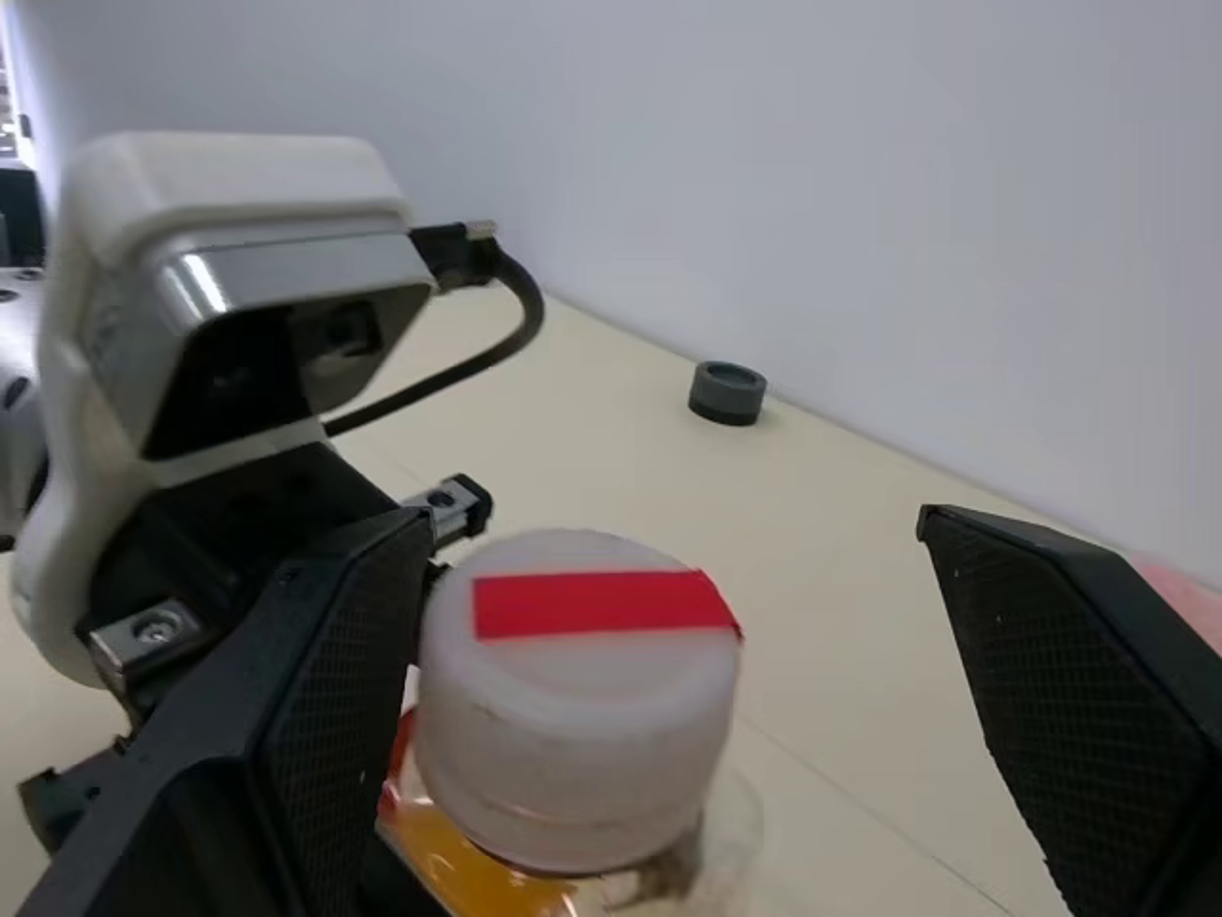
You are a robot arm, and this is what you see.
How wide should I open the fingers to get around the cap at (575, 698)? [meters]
0.040
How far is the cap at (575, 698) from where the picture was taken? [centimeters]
8.7
